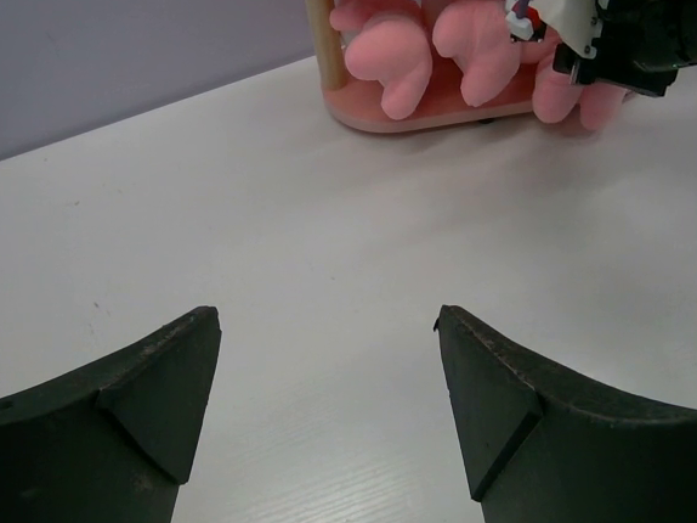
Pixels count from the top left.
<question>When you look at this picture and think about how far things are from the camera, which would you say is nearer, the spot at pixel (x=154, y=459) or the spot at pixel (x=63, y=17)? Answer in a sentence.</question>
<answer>Out of the spot at pixel (x=154, y=459) and the spot at pixel (x=63, y=17), closest to the camera is the spot at pixel (x=154, y=459).</answer>
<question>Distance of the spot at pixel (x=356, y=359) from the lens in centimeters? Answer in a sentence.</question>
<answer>The picture puts the spot at pixel (x=356, y=359) at a depth of 40.5 cm.</answer>
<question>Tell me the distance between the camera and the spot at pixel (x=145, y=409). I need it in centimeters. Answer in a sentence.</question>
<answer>Along the camera's viewing axis, the spot at pixel (x=145, y=409) is 9.5 cm out.</answer>
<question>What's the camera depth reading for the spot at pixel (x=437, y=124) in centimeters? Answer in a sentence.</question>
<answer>The spot at pixel (x=437, y=124) has a depth from the camera of 53.0 cm.</answer>
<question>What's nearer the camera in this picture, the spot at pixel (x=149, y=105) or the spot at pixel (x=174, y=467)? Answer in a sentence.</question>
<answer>Comparing the spot at pixel (x=149, y=105) and the spot at pixel (x=174, y=467), the smaller distance from the camera belongs to the spot at pixel (x=174, y=467).</answer>
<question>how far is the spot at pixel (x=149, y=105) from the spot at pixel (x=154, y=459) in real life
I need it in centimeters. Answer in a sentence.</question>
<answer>The straight-line distance between the spot at pixel (x=154, y=459) and the spot at pixel (x=149, y=105) is 65.4 cm.</answer>
